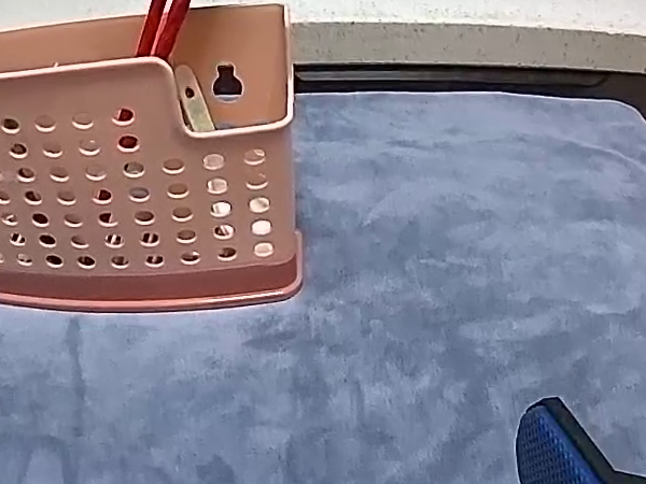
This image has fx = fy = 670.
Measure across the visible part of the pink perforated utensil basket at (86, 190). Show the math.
Real size ≈ 15.7 cm
Edges: (95, 19), (127, 311)
Apparent size = √((127 - 95)² + (311 - 19)²) = 294 px
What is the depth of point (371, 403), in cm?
29.3
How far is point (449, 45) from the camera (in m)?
0.520
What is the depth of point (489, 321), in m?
0.324
